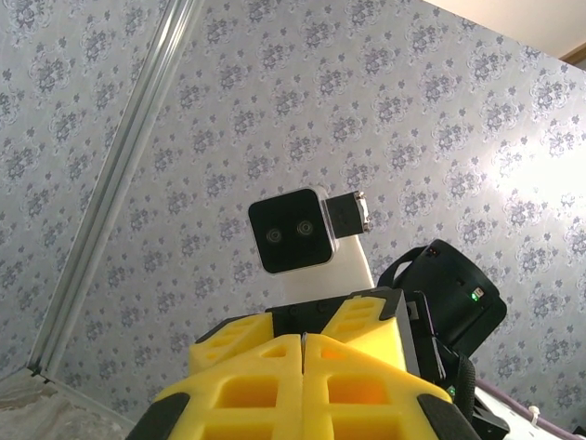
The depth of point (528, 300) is 0.65 meters.
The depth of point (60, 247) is 0.68 meters.
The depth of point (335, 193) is 0.67 meters.
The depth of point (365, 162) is 0.66 meters.
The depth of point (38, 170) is 0.55 meters.
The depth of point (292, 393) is 0.06 meters.
